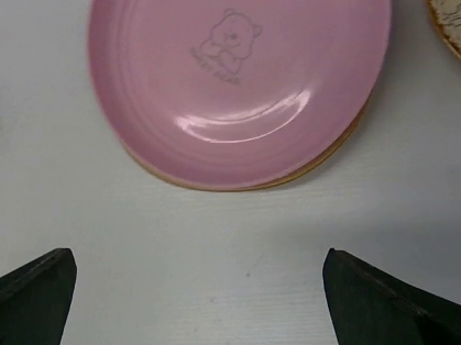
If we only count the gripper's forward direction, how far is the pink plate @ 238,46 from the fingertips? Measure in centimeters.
18.5
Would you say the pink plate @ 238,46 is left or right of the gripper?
right
